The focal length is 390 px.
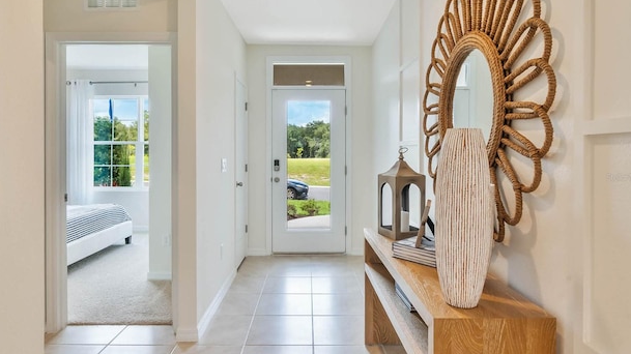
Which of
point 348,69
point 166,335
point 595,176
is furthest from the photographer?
point 348,69

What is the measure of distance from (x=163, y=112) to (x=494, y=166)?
3136 mm

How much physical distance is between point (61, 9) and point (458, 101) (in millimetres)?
2587

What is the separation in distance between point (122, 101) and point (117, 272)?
3417 mm

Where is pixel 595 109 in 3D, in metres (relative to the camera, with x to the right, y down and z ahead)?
(0.69, -0.17, 0.96)

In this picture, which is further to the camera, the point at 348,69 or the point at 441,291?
the point at 348,69

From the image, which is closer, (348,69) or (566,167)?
(566,167)

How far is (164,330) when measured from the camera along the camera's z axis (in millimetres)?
2587

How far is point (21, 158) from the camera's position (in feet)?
4.35

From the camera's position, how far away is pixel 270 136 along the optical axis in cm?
453

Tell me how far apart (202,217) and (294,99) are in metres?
2.31

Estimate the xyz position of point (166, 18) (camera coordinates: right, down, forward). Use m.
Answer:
(-0.97, -1.04, 2.51)

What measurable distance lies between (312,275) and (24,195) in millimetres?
2798

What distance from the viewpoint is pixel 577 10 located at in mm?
1010

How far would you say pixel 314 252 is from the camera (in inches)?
183

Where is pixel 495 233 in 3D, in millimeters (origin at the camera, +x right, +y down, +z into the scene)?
(667, 209, 1431)

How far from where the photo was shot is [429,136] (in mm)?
2145

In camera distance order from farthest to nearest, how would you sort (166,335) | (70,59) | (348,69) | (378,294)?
1. (70,59)
2. (348,69)
3. (166,335)
4. (378,294)

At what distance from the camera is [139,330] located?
2.59 metres

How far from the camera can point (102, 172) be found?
20.7 ft

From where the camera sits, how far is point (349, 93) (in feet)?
14.9

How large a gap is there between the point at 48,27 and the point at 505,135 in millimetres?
2847

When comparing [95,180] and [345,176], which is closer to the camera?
[345,176]
